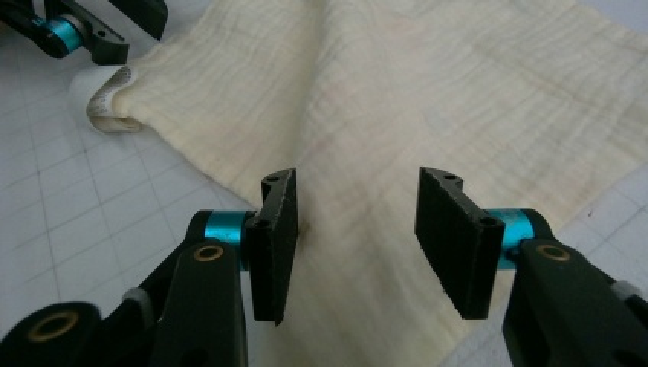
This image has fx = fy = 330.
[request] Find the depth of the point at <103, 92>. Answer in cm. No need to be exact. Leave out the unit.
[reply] 18
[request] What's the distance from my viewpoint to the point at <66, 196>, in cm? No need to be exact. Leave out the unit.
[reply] 16
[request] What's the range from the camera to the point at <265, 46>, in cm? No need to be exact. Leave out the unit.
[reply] 21
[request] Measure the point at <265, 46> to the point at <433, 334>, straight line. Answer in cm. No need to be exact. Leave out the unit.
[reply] 18
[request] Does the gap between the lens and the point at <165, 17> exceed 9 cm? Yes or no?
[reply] Yes
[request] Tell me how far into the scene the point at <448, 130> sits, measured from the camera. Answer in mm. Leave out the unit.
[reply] 159
